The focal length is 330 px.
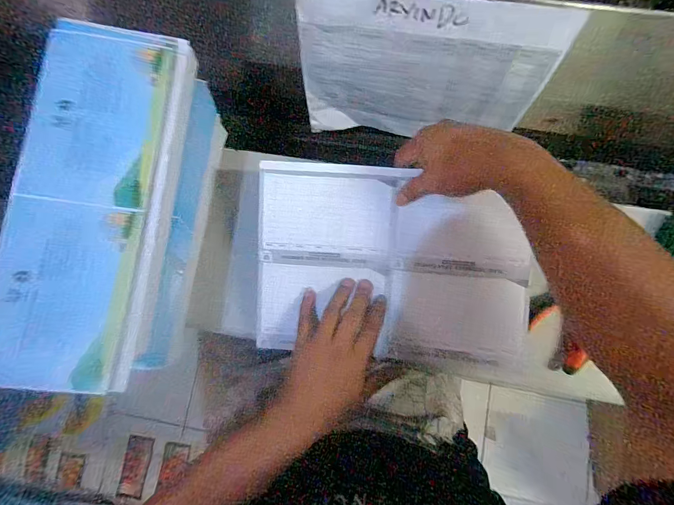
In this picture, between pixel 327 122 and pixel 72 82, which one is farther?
pixel 327 122

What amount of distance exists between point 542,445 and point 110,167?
1.226 metres

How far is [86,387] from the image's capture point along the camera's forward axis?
26.9cm

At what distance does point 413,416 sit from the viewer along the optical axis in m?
0.456

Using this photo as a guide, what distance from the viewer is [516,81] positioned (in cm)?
39.9

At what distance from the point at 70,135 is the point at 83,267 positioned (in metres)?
0.120

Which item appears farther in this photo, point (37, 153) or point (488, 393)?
point (488, 393)

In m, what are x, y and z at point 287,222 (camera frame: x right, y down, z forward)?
(-0.057, -0.034, 0.385)

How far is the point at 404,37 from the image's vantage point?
14.78 inches

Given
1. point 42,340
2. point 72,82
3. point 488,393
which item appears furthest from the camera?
point 488,393

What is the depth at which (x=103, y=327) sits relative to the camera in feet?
0.921

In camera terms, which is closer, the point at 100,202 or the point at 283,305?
the point at 100,202

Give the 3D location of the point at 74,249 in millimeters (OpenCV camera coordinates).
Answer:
(-221, -3, 279)

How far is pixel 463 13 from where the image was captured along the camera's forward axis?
0.342 metres

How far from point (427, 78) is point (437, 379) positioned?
0.407 m

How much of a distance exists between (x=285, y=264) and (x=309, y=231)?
4.9 centimetres

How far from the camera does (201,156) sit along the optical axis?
395 mm

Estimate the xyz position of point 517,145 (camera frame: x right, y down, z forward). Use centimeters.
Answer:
(16.0, -9.5, 29.5)

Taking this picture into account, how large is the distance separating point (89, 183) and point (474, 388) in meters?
1.077

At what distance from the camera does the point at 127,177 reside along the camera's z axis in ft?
0.976

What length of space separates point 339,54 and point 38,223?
35.6 centimetres

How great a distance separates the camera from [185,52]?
1.069 ft

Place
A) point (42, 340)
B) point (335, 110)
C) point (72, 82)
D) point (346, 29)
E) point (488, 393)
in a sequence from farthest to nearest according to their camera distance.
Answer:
point (488, 393), point (335, 110), point (346, 29), point (72, 82), point (42, 340)
